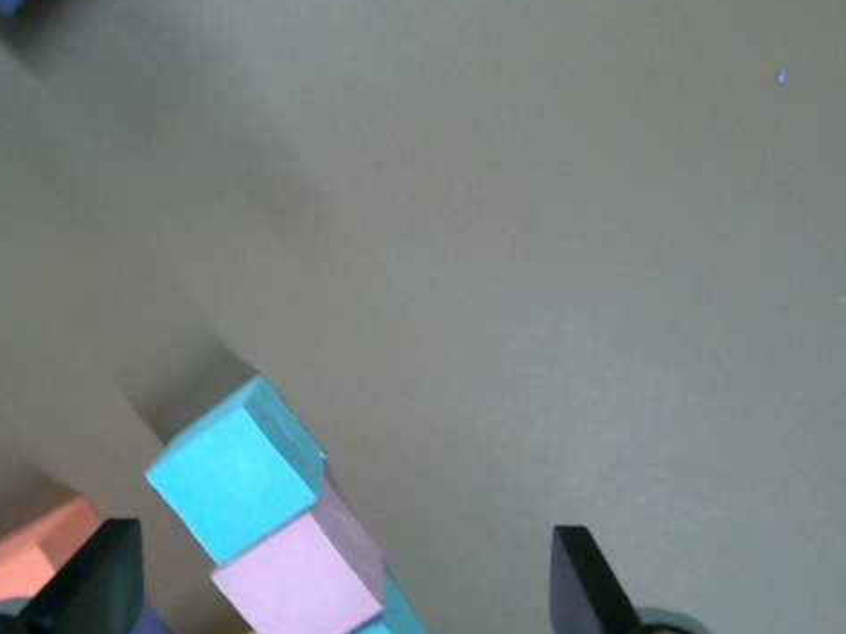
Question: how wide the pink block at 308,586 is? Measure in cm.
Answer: 7.7

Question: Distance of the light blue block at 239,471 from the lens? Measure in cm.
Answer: 32.7

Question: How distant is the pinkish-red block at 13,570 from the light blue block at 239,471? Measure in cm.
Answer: 12.2

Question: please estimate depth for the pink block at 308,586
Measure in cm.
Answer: 33.6

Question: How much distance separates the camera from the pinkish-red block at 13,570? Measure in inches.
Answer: 13.1

